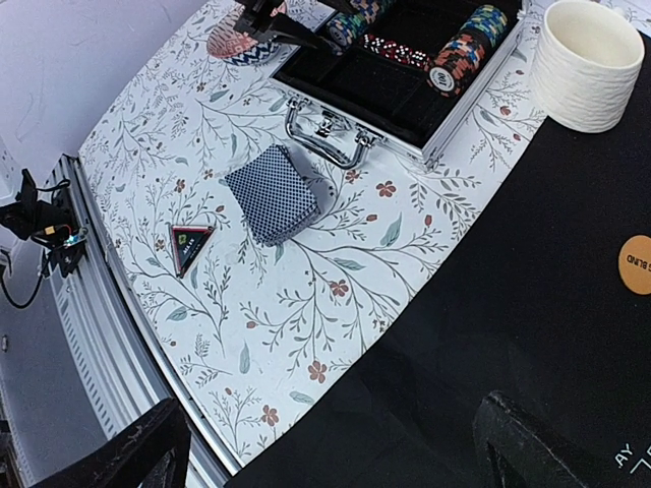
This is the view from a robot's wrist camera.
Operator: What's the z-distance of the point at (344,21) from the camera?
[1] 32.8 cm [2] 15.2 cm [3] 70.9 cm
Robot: [1] 32.8 cm
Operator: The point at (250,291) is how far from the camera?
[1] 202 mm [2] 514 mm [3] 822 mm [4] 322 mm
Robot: [4] 322 mm
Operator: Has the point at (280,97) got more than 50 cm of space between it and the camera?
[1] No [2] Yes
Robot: [1] No
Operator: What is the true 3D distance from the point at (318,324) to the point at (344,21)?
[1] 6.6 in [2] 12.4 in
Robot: [2] 12.4 in
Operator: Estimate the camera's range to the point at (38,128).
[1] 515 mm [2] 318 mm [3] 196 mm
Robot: [1] 515 mm
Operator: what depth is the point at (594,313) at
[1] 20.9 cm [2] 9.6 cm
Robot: [1] 20.9 cm
